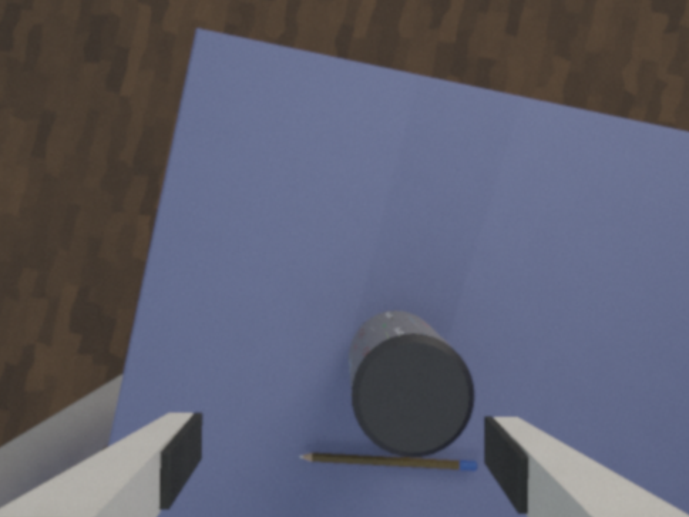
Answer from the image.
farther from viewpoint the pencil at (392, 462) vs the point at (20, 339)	The point at (20, 339).
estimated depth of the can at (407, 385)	33.6 cm.
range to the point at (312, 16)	126.9 cm.
